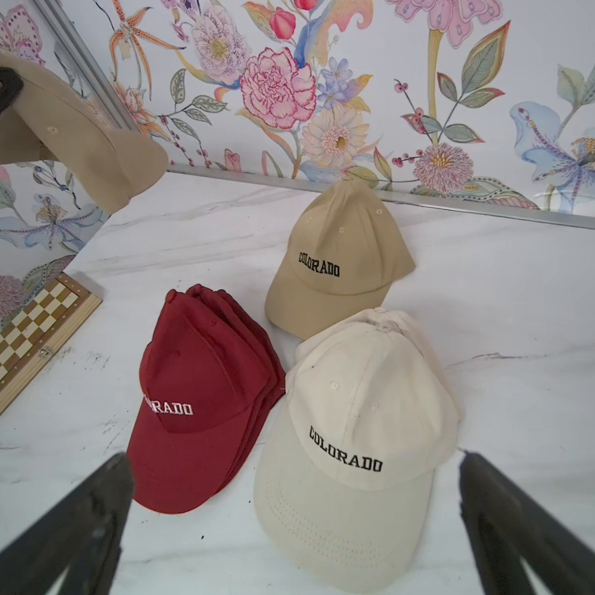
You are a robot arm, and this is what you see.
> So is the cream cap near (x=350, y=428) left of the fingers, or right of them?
Measured against the claw, the cream cap near (x=350, y=428) lies right.
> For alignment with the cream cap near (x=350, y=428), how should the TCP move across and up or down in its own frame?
In the gripper's frame, pointing the fingers straight at the cream cap near (x=350, y=428) calls for a shift of 5.1 cm to the right and 16.4 cm down.
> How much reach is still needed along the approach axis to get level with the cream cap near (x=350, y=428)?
In the pointing direction, the distance still to close between the jaws and the cream cap near (x=350, y=428) is 16.2 cm.
